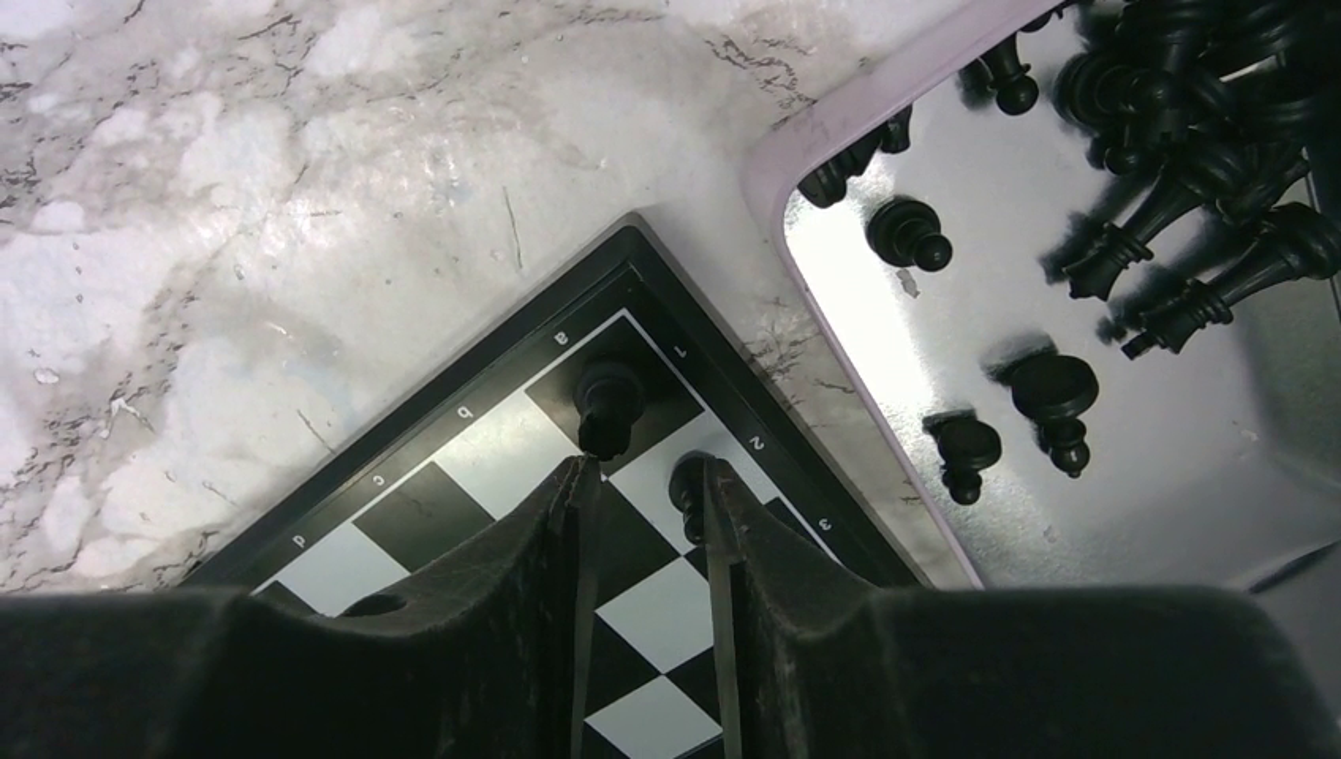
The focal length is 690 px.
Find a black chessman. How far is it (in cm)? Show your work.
Position in the image: (1053, 383)
Edges: (1038, 426), (1097, 387)
Span in the image = √((1097 - 1038)² + (426 - 387)²) = 71 px
Physical span ≈ 1.6 cm
Distance = focal length · physical span / span in the image = 690 · 1.6 / 71 = 15.5 cm
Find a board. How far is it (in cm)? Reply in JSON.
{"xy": [449, 462], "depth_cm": 17.5}
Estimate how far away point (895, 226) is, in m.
0.158
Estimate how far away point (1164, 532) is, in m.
0.201
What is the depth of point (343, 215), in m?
0.165
